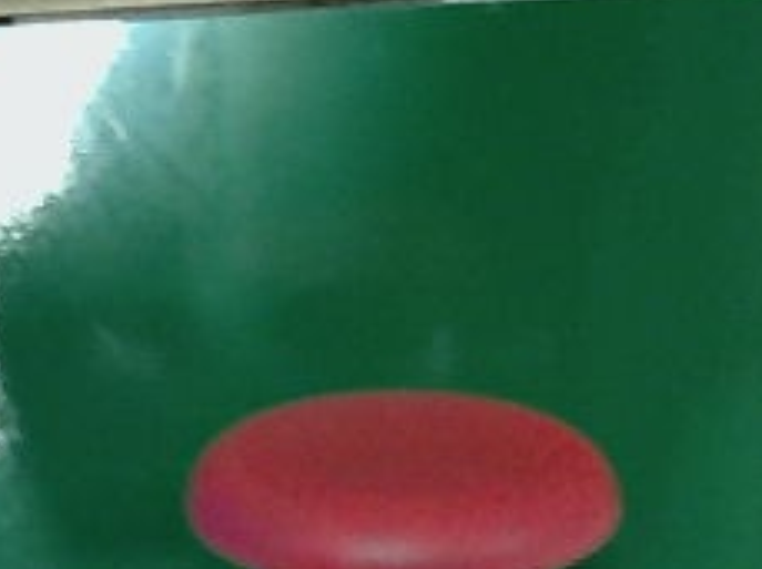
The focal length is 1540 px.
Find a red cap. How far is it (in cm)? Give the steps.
Position in the image: (394, 490)
Endpoints: (191, 494), (617, 494)
Span in the image = 617 - 191 = 426 px
Actual span ≈ 4.0 cm
Distance from the camera = focal length * actual span / span in the image = 1540 * 4.0 / 426 = 14.5 cm
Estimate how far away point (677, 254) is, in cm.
17.6
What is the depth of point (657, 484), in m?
0.181
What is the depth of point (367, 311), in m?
0.177
